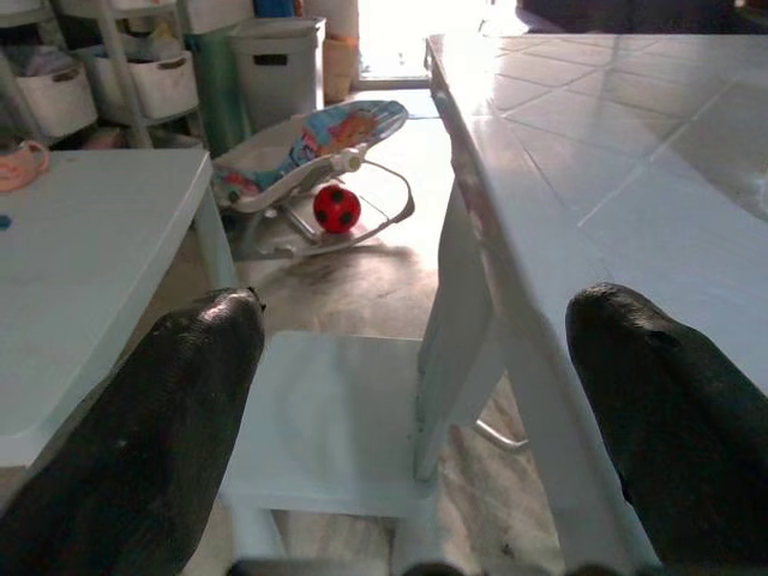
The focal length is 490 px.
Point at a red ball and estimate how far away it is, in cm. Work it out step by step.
Position in the image: (337, 209)
Edge pixels: (316, 194), (355, 224)
Size in the image = sqrt((355 - 316)^2 + (224 - 194)^2) = 49 px
True size: about 14.8 cm
Depth = focal length * true size / size in the image = 490 * 14.8 / 49 = 148.0 cm
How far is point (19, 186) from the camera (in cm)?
86.6
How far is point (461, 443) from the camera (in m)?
0.96
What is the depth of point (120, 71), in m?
1.34
